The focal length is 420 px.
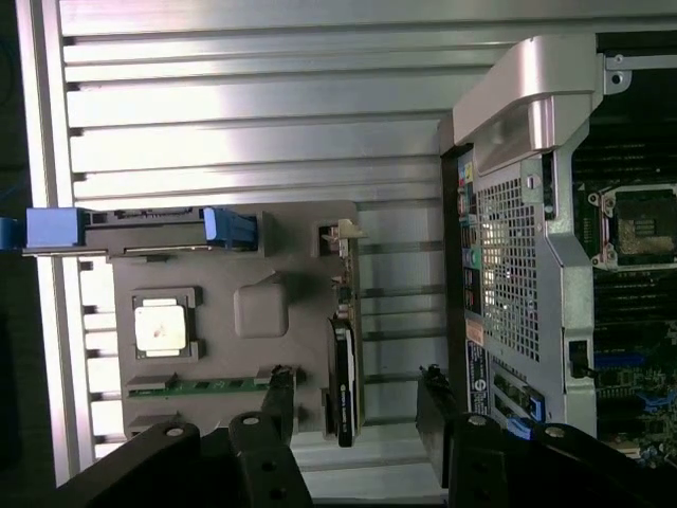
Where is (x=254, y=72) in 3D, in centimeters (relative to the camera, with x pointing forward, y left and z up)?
(37.2, 7.5, 16.7)

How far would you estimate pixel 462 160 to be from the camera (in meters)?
0.35

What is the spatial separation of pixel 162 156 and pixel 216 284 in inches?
4.93

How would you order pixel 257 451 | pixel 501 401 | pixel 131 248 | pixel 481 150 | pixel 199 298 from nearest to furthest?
pixel 257 451
pixel 131 248
pixel 481 150
pixel 501 401
pixel 199 298

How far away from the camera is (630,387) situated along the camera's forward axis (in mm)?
372

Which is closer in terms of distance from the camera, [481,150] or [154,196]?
[481,150]

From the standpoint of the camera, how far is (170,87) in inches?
14.59

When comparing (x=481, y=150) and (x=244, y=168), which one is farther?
(x=244, y=168)

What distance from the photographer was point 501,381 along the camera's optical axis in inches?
13.23

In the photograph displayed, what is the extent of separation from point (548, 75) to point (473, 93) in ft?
0.23

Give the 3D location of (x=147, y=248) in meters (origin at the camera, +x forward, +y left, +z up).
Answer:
(0.220, 0.101, 0.006)

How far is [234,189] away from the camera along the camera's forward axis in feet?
1.23

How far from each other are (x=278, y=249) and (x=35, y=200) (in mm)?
223

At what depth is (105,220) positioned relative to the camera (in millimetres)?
219

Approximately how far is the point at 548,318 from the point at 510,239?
0.06 m

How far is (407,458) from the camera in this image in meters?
0.39

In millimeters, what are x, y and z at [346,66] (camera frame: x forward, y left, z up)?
(373, -8, 173)

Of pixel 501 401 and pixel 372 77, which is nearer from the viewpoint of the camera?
pixel 501 401

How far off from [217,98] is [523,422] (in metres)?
0.35

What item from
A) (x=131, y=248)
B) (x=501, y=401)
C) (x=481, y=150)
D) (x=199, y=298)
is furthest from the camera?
(x=199, y=298)

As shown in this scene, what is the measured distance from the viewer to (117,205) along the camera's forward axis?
37.3 centimetres

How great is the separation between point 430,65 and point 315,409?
1.074 feet

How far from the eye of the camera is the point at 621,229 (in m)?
0.36
